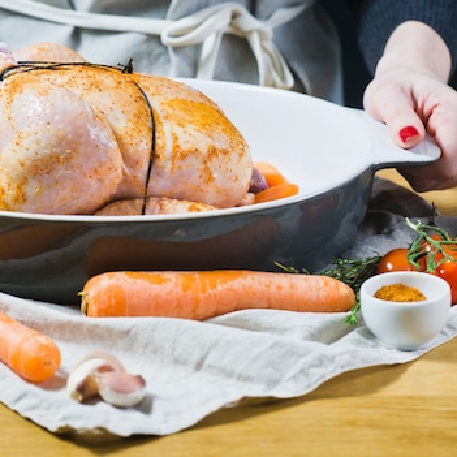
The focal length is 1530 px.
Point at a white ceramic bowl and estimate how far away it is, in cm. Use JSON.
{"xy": [406, 314], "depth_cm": 100.3}
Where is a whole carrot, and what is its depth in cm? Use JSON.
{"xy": [211, 293], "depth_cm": 104.4}
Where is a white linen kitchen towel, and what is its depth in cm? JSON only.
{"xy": [193, 345], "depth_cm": 99.4}
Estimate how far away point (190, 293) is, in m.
1.041
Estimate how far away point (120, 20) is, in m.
1.463
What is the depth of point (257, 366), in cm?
97.3
